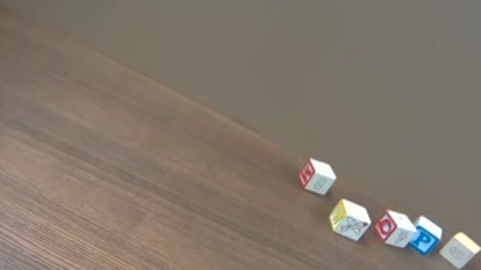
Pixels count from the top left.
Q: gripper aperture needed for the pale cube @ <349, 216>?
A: 40 mm
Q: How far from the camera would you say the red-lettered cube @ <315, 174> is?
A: 537 mm
